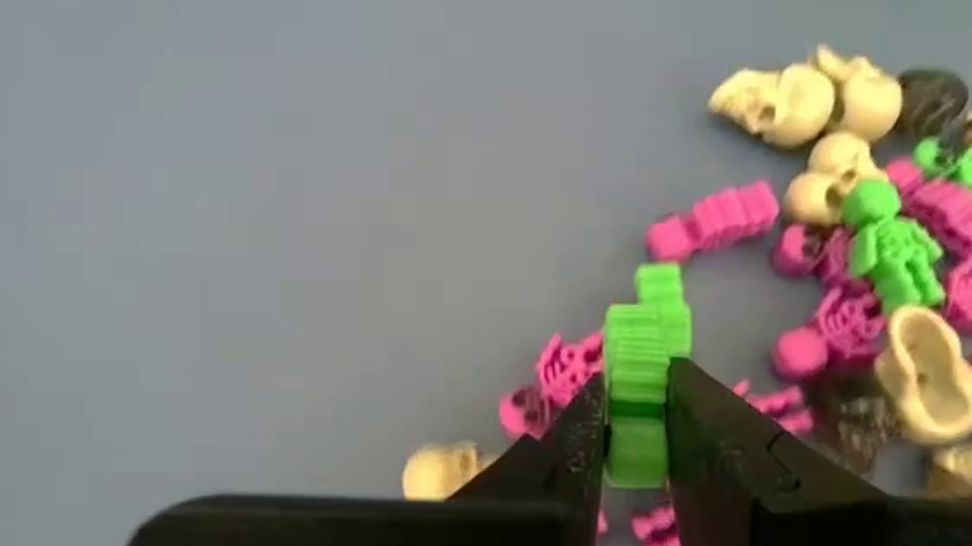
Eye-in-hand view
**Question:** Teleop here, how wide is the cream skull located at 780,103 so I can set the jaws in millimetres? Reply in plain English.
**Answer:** The true width of the cream skull located at 780,103 is 30 millimetres.

